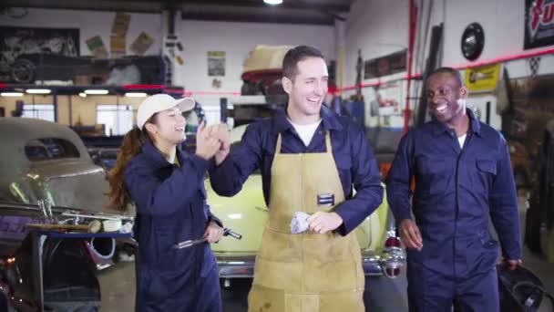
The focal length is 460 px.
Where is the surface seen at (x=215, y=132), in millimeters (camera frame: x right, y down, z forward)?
(-271, -102, 2043)

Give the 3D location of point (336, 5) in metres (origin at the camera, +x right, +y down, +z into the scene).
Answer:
(2.14, -5.40, 16.59)

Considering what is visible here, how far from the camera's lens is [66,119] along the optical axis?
15.3 metres

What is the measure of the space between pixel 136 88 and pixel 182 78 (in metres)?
5.61

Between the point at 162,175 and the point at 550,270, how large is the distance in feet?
15.9

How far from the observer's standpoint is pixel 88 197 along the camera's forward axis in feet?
16.1

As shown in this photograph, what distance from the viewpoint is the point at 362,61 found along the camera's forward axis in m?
15.5

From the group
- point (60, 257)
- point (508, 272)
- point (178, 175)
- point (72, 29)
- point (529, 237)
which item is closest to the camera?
point (178, 175)

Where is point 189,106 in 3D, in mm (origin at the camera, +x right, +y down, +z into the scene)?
(-495, -283, 2639)

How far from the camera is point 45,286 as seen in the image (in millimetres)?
3623

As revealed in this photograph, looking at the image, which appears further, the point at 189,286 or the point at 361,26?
the point at 361,26

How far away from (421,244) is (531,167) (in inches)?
229

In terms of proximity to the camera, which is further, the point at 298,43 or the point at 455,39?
the point at 298,43

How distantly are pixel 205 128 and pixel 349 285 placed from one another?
978 mm

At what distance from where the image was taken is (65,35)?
16188mm

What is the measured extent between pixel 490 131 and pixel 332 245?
1.16 meters

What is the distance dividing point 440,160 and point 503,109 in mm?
6341

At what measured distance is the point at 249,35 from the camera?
17.3 meters

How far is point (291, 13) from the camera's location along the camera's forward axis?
56.1 feet

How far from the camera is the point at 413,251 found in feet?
8.30

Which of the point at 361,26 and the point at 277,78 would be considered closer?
the point at 277,78

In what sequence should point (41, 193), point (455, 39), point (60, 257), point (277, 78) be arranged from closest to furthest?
point (60, 257) → point (41, 193) → point (277, 78) → point (455, 39)

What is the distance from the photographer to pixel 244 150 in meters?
2.22
